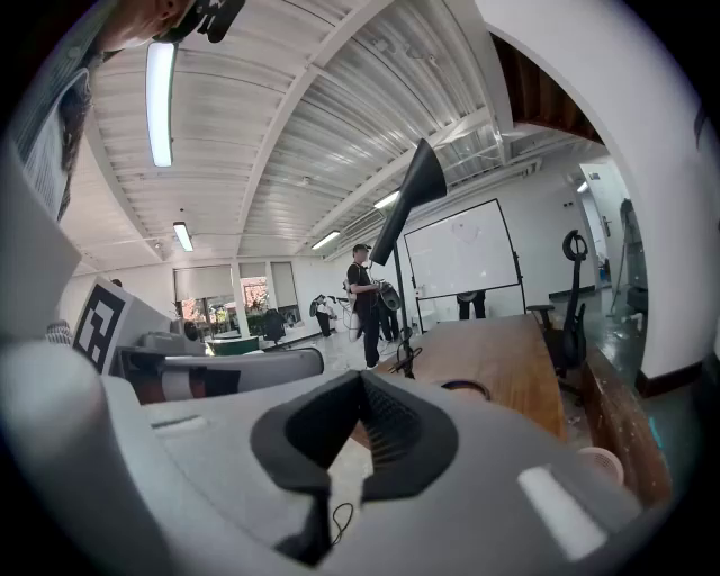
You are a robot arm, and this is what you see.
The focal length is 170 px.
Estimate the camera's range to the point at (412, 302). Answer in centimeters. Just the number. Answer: 391.4
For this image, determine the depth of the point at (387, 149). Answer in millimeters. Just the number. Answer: 1970
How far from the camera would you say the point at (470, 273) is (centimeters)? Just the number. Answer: 165.3
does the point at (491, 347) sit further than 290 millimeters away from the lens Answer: yes
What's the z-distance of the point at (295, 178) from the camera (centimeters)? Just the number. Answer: 223.5
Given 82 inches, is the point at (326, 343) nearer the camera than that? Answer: no
